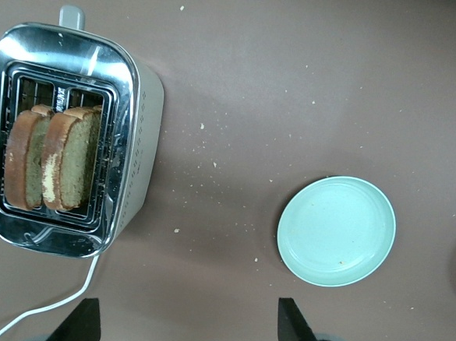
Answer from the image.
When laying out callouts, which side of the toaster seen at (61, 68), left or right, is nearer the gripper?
right
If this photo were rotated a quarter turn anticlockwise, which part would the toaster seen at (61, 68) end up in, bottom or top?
bottom
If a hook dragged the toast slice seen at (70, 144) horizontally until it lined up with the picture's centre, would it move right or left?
right
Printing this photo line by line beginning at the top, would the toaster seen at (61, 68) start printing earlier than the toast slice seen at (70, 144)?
yes
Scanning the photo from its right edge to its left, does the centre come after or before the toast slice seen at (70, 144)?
before
